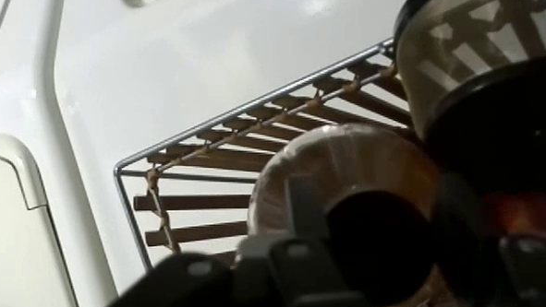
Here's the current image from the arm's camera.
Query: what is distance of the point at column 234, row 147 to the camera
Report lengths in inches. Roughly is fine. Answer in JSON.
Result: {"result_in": 14}
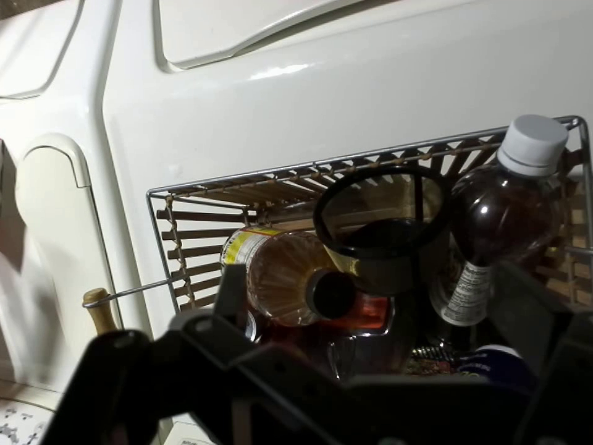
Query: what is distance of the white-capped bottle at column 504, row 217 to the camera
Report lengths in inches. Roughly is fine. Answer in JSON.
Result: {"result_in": 11}
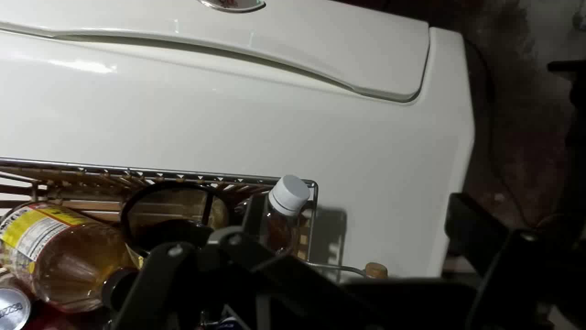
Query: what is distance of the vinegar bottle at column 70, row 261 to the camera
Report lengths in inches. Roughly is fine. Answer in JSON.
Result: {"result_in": 10}
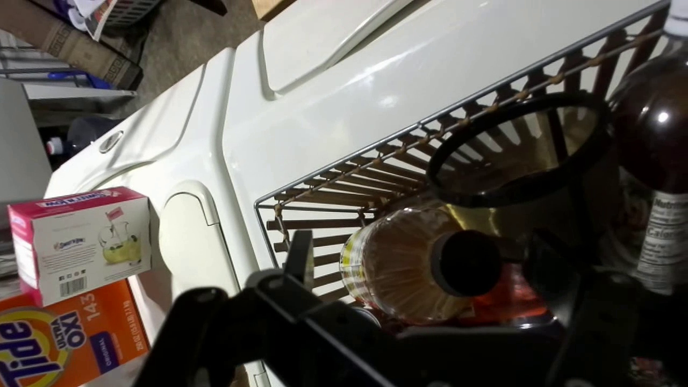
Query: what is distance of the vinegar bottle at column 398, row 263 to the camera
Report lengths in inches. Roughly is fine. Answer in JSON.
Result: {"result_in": 9}
